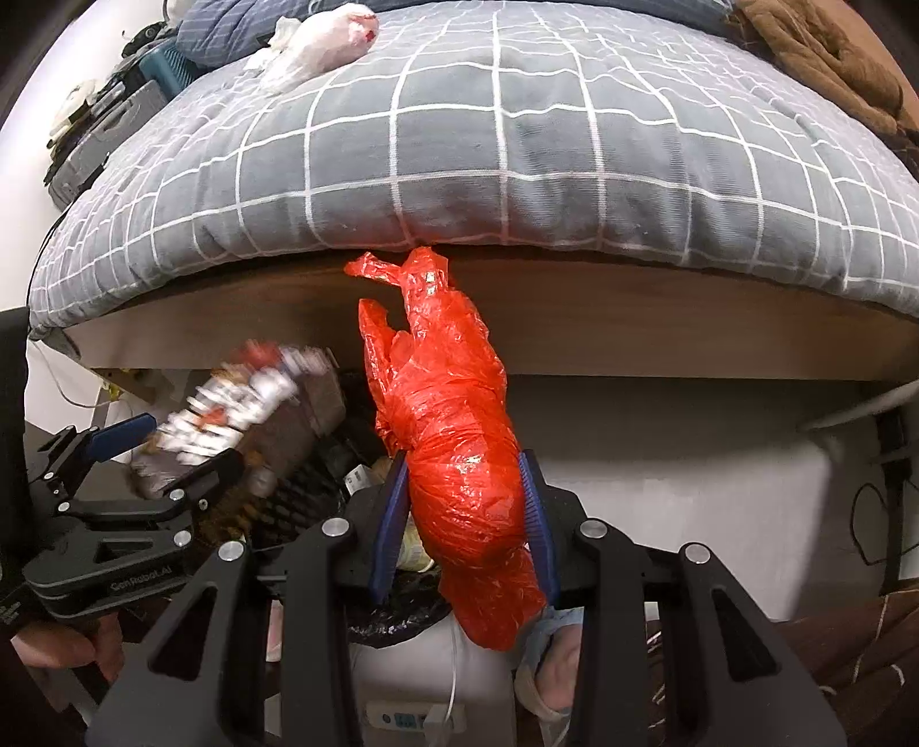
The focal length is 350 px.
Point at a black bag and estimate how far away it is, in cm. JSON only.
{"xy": [406, 615], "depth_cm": 26.6}
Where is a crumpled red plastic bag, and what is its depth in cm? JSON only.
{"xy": [453, 436], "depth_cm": 10.4}
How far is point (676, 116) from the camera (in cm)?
12.1
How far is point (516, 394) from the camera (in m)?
0.597
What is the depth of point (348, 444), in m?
0.462
